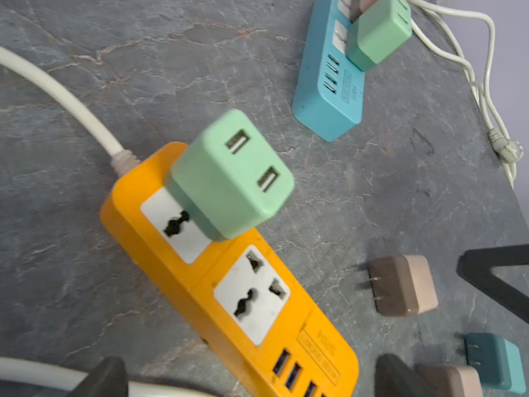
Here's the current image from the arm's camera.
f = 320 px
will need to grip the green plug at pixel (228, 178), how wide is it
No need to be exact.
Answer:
about 48 mm
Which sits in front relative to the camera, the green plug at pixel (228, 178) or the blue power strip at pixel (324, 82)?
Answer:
the green plug
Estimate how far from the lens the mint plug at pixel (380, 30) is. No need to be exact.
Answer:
about 246 mm
